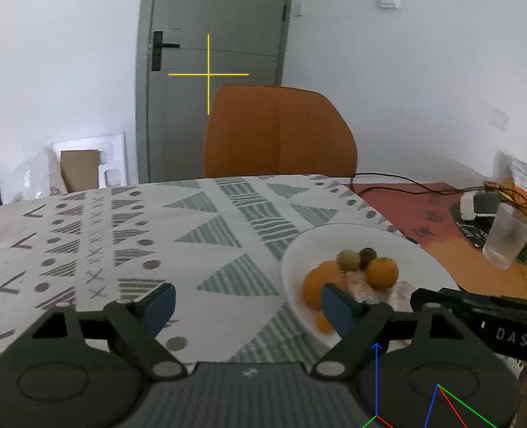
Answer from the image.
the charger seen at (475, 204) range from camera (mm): 489
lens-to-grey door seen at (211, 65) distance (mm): 1422
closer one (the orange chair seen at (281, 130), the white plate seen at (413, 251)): white plate
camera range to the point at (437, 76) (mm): 710
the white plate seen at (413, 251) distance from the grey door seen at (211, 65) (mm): 1508
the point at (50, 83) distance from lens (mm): 1065
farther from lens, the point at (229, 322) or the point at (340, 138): point at (340, 138)
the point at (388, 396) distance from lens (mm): 46
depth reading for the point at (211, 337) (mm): 215
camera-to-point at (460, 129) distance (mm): 680
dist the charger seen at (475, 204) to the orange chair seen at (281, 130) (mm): 557
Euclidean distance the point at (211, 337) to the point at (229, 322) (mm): 22
